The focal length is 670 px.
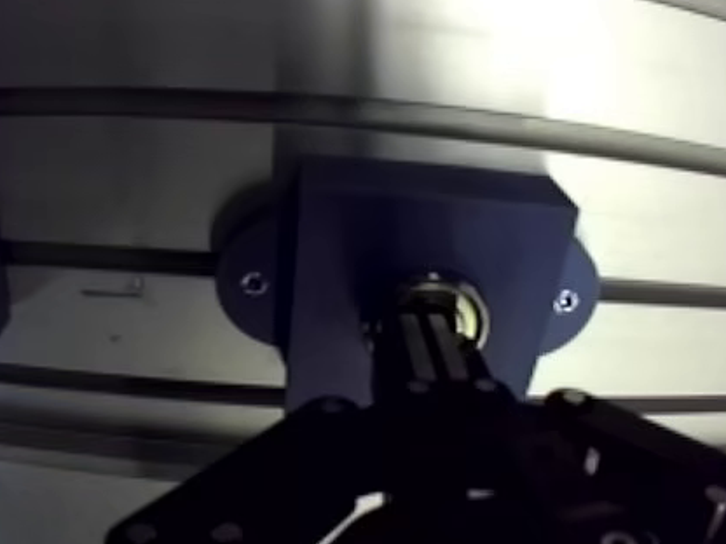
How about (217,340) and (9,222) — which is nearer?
(9,222)

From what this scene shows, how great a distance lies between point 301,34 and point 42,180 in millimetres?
88

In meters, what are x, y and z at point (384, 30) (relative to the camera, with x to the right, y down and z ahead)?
(0.007, -0.064, 0.170)

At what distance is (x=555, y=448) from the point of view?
0.361ft

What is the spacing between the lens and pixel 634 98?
18.4cm

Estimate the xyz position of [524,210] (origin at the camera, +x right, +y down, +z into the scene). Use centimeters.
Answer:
(4.2, -1.6, 17.2)

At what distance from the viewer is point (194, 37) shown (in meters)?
0.167

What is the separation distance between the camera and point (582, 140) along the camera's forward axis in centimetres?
19.5

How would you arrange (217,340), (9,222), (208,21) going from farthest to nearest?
(217,340), (9,222), (208,21)

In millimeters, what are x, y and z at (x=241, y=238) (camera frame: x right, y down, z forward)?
(-34, -10, 188)

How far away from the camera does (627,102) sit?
0.184m

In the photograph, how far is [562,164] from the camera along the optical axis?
19.3cm

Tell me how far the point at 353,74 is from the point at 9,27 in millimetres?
98

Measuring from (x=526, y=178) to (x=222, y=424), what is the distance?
0.440 ft

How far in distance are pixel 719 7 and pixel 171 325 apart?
204 millimetres

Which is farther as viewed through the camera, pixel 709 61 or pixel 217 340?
pixel 217 340

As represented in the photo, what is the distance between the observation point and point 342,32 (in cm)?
17.0

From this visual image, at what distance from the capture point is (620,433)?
0.122 m

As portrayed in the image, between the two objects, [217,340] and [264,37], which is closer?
[264,37]

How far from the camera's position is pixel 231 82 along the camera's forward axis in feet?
0.570

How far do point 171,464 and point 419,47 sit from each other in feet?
0.539

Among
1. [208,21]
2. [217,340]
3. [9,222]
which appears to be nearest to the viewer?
[208,21]
